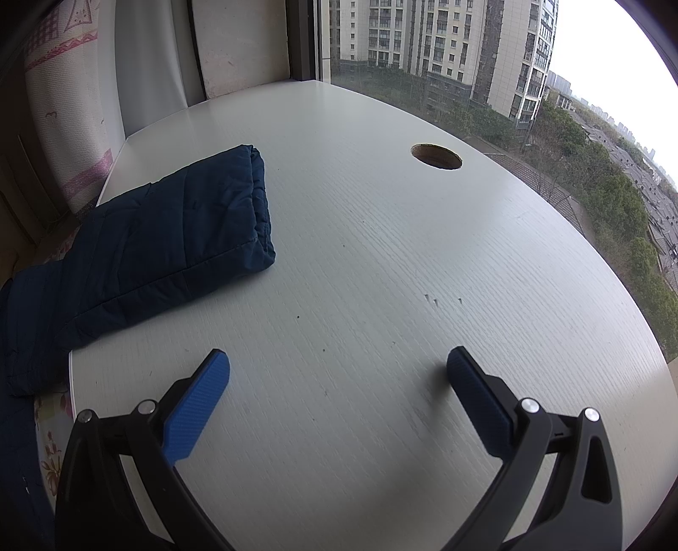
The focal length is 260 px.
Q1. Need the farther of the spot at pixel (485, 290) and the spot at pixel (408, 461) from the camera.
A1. the spot at pixel (485, 290)

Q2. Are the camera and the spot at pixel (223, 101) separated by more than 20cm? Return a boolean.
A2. true

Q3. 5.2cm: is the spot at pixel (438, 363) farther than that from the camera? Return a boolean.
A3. true

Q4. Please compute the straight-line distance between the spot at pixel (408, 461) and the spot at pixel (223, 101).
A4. approx. 58.9cm

